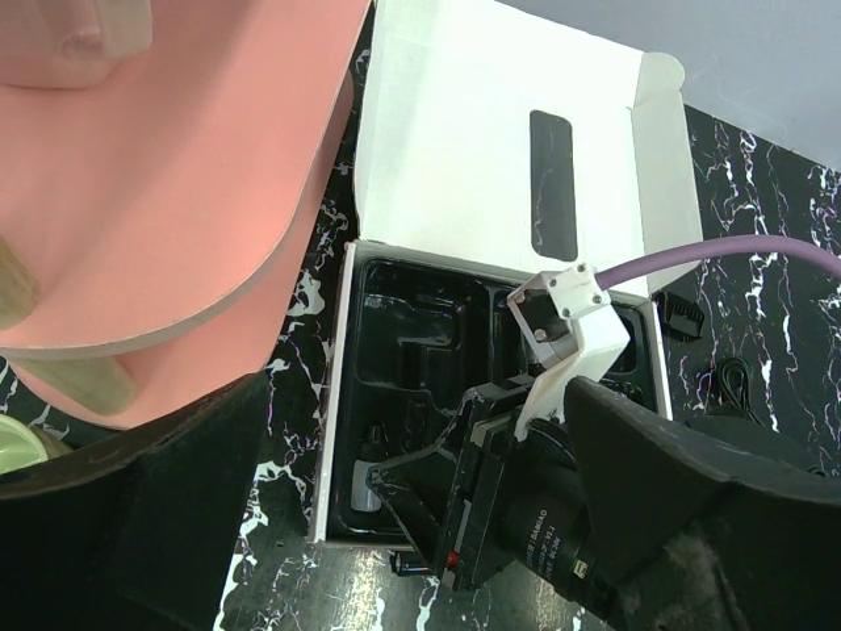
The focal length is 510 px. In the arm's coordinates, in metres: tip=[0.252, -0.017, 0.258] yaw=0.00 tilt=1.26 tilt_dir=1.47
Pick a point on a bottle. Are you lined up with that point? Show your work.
Bottle: at (363, 496)
Where the gripper would land if lowered straight down: (326, 459)
Gap right in the picture ≈ 0.026 m
Gap up in the picture ≈ -0.022 m
Picture right, in the arm's axes = (cos(yaw), sin(yaw)) = (cos(0.00), sin(0.00)) = (1.000, 0.000)
Picture up, in the arm's axes = (-sin(yaw), cos(yaw)) = (0.000, 1.000)
Move = gap right * picture right + gap up * picture up = 0.026 * (1.000, 0.000) + (-0.022) * (0.000, 1.000) = (0.026, -0.022) m
Goal = tip + move = (0.252, -0.017) + (0.026, -0.022) = (0.278, -0.039) m
Distance to move = sqrt(0.026^2 + (-0.022)^2) = 0.034 m
Lined up (within 0.02 m)? 0.034 >= 0.02, so no
